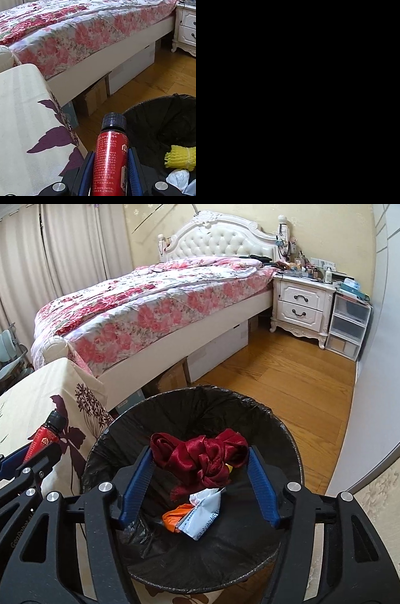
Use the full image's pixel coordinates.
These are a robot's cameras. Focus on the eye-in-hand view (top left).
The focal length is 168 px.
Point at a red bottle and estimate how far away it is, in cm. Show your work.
Pixel: (109, 170)
Edge pixels: (94, 159), (127, 161)
Span in pixels = sqrt((127 - 94)^2 + (161 - 159)^2) = 33 px
Actual span: about 2.1 cm
Distance from the camera = focal length * actual span / span in pixels = 168 * 2.1 / 33 = 10.7 cm
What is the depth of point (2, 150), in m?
0.152
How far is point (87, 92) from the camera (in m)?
0.915
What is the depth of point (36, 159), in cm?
14.7
